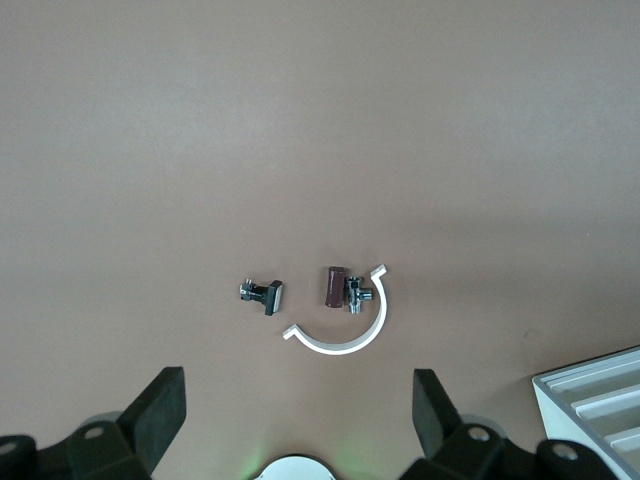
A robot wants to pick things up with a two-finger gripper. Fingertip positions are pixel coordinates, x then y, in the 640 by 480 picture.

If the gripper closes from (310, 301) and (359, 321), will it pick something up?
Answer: No

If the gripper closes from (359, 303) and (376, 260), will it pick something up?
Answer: No

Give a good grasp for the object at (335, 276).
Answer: [[339, 311], [355, 268]]

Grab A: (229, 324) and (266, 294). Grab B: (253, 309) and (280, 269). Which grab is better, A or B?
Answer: B

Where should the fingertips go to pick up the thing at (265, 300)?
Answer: [[246, 307], [284, 276]]

